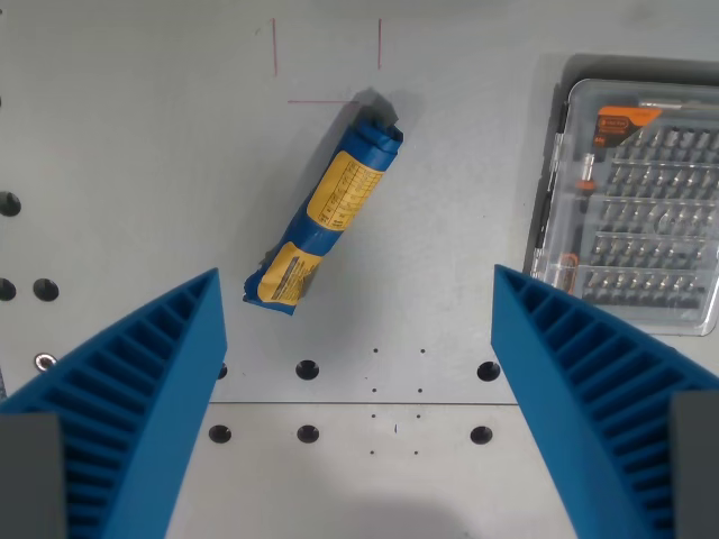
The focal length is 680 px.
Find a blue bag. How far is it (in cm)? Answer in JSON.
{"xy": [329, 216], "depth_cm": 43.2}
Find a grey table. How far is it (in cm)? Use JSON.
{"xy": [472, 167], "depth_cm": 45.9}
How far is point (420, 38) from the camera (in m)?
0.422
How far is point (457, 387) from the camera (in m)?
0.537
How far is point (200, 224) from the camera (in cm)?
47.1
